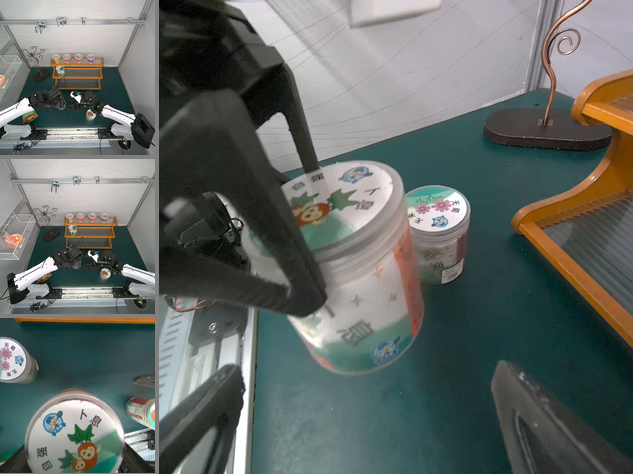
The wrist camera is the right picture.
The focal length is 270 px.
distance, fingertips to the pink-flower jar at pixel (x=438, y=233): 21 cm.
